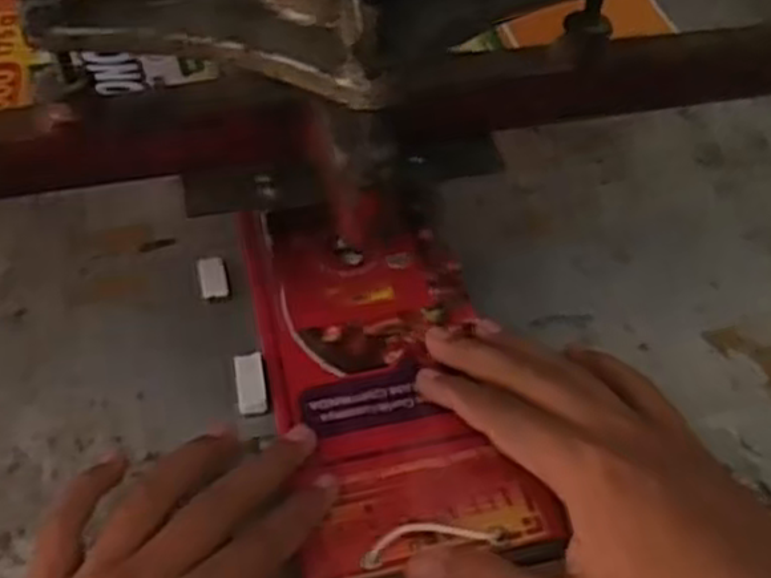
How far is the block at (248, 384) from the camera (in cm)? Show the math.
Edges: (248, 353), (255, 416)
Actual size ≈ 2.9 cm
Size in the image = √((255 − 248)² + (416 − 353)²) = 63 px
Focal length ≈ 930 px
Distance = focal length × actual size ÷ size in the image = 930 × 2.9 ÷ 63 = 42.8 cm
